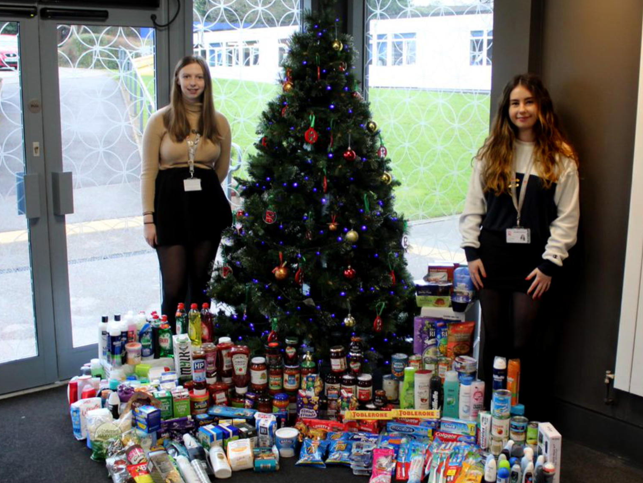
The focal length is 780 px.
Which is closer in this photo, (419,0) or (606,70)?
(606,70)

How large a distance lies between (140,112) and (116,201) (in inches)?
19.8

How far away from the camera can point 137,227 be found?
4.39m

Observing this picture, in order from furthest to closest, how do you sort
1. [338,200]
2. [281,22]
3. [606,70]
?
[281,22], [338,200], [606,70]

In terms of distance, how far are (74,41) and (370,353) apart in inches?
86.4

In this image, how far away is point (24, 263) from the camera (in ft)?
13.2

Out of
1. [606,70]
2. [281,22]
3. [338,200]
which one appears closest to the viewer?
[606,70]

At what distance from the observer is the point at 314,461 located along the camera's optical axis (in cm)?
330

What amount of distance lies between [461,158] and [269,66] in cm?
129

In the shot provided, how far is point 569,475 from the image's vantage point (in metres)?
3.23

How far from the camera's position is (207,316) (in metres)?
3.94

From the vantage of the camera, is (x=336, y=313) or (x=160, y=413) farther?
(x=336, y=313)

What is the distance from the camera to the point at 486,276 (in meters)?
3.52

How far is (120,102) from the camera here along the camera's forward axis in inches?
166

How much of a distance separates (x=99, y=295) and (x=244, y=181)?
3.43 ft

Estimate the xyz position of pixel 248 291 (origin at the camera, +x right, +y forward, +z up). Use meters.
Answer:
(-0.38, 4.03, -0.26)

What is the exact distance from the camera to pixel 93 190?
4.19 metres

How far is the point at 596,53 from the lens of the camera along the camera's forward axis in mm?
3326

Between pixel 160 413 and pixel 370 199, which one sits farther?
pixel 370 199

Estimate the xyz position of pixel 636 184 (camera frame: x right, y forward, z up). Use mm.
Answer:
(1272, 3128, 229)

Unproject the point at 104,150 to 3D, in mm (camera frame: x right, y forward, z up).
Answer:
(-1161, 4191, 485)

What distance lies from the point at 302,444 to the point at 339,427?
188mm

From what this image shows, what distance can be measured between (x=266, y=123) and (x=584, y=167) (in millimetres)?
1584
